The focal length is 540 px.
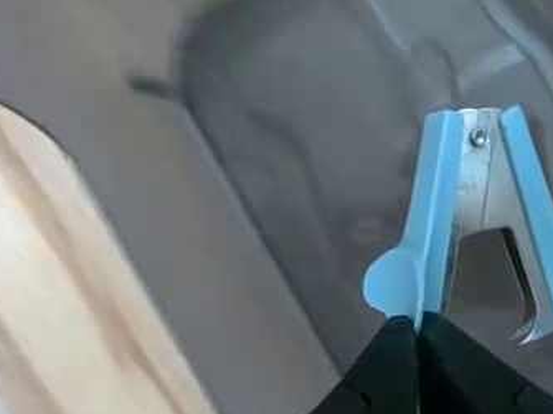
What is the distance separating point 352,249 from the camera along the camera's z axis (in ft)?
0.55

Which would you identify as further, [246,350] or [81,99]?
[246,350]

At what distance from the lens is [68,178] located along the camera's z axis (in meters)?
0.21

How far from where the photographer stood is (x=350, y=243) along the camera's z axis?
0.17 meters

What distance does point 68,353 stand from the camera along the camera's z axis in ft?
0.70

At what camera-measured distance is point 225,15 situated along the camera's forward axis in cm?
17.7

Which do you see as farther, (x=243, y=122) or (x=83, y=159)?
(x=243, y=122)

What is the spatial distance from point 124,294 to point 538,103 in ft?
0.50

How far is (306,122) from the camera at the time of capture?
0.559ft

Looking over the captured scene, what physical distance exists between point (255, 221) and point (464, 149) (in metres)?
0.08

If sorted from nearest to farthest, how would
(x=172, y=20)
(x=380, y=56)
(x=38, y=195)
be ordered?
1. (x=380, y=56)
2. (x=172, y=20)
3. (x=38, y=195)

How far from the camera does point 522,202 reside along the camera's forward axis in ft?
0.36

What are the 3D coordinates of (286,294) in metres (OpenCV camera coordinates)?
(0.004, 0.029, 0.177)

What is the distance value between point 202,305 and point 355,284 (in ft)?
0.18

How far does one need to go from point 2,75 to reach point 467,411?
117 millimetres

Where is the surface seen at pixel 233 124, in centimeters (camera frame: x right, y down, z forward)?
(-1.3, -2.6, 17.9)

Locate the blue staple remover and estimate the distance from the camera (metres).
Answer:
(494,225), 0.113 metres

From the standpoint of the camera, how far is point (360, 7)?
0.16 metres
